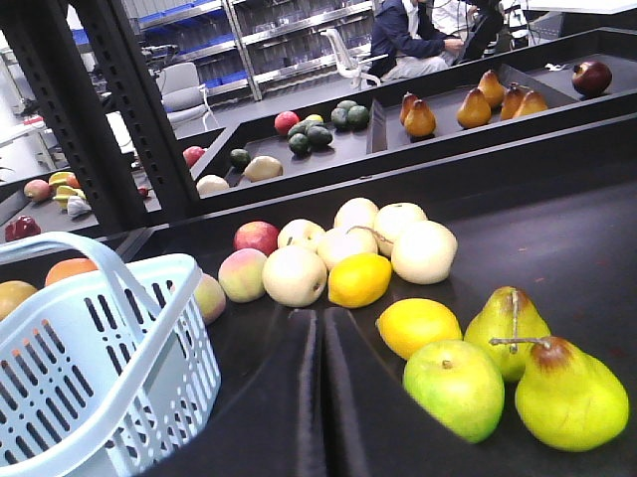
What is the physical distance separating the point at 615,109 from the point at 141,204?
904mm

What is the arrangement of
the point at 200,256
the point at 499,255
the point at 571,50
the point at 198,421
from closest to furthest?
the point at 198,421, the point at 499,255, the point at 200,256, the point at 571,50

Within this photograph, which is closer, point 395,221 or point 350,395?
point 350,395

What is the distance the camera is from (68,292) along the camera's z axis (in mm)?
552

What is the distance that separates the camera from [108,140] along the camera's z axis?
93.4 centimetres

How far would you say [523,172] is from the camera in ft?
2.69

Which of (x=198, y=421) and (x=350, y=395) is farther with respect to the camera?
(x=198, y=421)

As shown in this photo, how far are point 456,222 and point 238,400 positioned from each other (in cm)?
72.9

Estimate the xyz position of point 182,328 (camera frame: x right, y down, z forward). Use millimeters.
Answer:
(-127, 101, 472)

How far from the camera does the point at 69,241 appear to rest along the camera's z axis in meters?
0.36

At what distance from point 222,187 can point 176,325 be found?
25.41 inches

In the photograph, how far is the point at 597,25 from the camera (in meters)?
1.95

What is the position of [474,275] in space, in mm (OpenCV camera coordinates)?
(200, 67, 625)

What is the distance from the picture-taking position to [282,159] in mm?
1350

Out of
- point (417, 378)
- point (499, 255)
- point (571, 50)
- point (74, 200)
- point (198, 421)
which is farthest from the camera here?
point (571, 50)

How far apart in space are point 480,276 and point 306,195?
13.62 inches

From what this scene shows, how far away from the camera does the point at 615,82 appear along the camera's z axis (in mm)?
1178

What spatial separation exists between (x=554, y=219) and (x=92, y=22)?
2.496ft

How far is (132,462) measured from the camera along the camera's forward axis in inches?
14.38

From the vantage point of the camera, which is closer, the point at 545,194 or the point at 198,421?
the point at 198,421

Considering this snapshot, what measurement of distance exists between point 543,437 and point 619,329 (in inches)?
6.75

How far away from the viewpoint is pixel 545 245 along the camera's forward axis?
2.105 ft

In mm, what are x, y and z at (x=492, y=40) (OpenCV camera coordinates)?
(859, -893, 2415)
